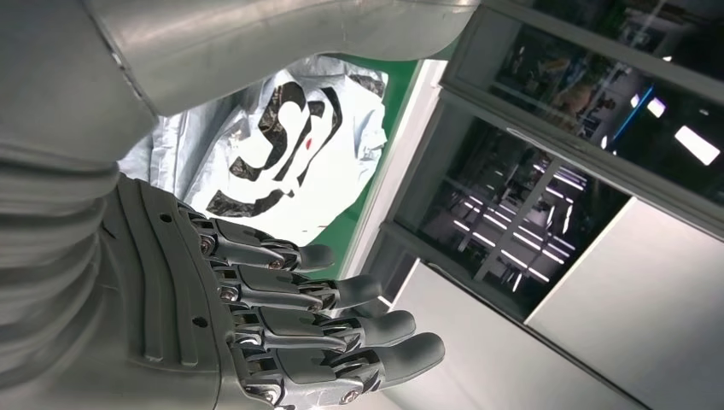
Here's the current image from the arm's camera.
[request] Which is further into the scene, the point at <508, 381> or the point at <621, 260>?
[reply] the point at <508, 381>
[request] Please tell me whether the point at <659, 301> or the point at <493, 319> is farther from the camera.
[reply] the point at <493, 319>
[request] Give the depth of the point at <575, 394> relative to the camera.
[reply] 2.08 metres
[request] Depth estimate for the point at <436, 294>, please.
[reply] 2.35 metres
